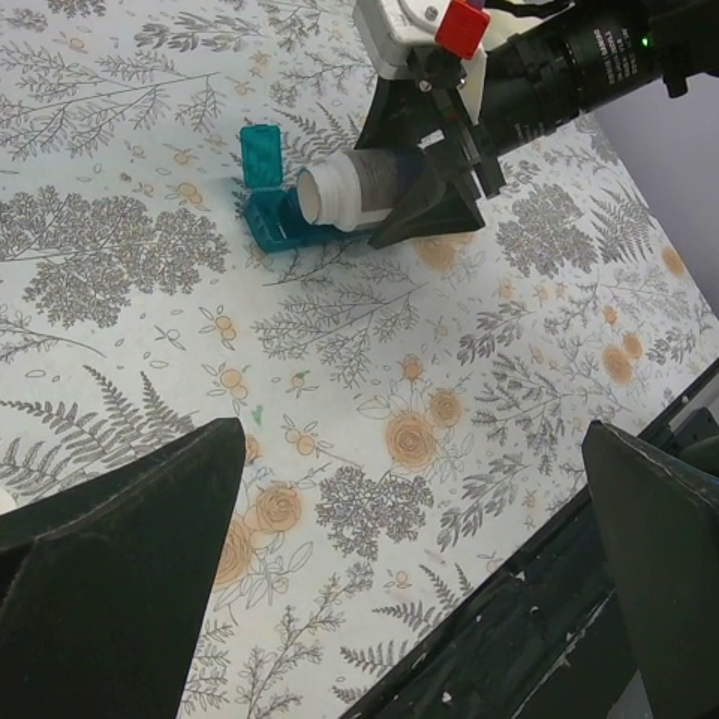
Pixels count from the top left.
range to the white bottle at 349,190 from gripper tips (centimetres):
25.3
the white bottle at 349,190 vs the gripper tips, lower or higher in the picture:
higher
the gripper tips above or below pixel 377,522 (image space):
above
